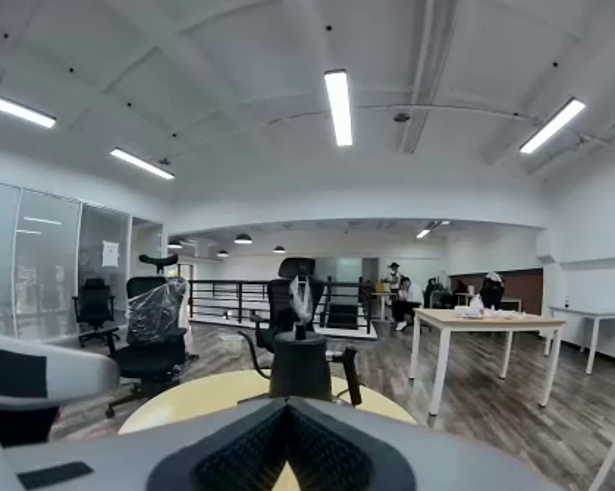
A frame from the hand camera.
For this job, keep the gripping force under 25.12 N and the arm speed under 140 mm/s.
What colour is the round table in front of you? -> Pale yellow
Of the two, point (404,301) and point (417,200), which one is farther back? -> Point (404,301).
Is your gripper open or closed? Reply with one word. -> Closed
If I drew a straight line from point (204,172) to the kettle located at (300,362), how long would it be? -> 6.03m.
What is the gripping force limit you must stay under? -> The gripping force must stay under 25.12 N.
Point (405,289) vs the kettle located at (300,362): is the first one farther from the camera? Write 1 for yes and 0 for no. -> 1
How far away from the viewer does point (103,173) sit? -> 3.79m.
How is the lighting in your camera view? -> Bright, from ceiling strip lights
